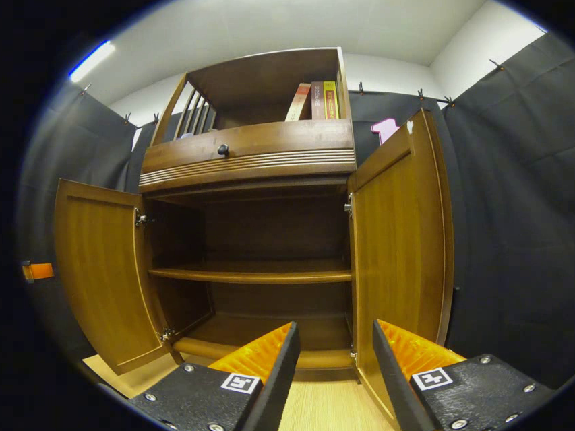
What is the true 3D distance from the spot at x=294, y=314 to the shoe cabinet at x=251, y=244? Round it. 36 cm
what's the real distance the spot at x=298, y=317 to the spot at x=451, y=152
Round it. 121 cm
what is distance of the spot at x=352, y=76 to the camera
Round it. 168 cm
